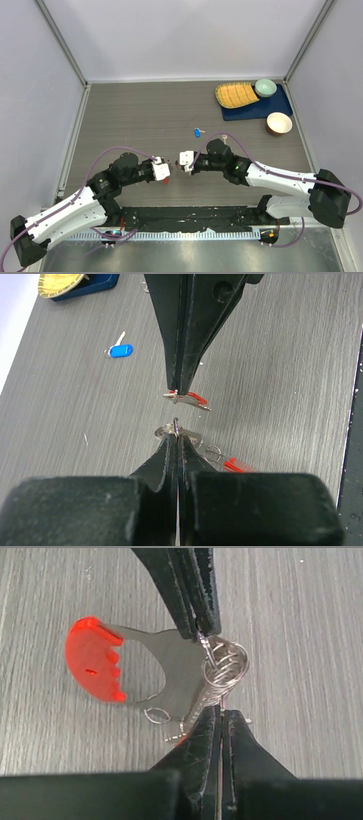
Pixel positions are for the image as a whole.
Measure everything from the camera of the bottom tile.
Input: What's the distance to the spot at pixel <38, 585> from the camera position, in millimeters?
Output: ~305 millimeters
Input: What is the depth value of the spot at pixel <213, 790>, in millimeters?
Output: ~75 millimeters
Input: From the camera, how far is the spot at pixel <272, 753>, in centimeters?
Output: ~32.2 centimeters
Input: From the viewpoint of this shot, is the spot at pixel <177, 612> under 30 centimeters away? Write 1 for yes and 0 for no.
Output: 1
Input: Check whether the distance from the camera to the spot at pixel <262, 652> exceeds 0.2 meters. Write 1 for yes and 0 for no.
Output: 1
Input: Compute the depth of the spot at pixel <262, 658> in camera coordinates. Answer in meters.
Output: ~0.344 meters
